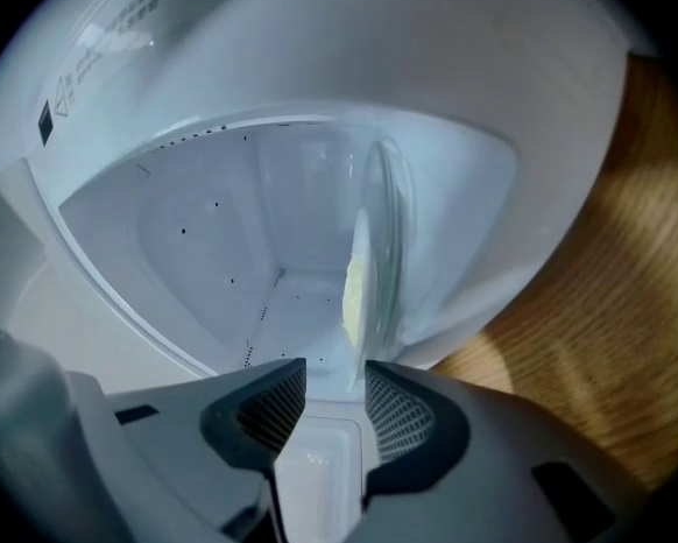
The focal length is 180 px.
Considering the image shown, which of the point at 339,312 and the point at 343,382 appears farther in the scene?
the point at 339,312

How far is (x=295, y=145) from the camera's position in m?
0.257

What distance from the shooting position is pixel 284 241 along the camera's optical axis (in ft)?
1.195

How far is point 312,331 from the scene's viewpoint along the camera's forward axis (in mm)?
303

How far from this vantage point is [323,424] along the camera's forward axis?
0.621 ft

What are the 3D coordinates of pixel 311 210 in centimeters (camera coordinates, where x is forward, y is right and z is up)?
(32.5, -5.2, 11.7)

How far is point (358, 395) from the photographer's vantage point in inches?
8.60

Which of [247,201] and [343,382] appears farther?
[247,201]

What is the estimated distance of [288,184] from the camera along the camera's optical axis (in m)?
0.297

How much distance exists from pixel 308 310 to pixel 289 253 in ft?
0.441

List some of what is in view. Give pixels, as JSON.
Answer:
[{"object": "glass turntable", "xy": [393, 232]}, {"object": "plate", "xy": [366, 288]}]

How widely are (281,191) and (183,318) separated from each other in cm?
25.9

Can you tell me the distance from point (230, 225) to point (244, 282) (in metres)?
0.093

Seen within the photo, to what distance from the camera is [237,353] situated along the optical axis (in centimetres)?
22.8

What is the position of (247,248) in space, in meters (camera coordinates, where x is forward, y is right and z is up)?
(0.277, -0.155, 0.039)

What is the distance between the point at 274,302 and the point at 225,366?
0.157 meters

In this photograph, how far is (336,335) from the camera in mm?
300

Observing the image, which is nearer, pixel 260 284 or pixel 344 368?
pixel 344 368
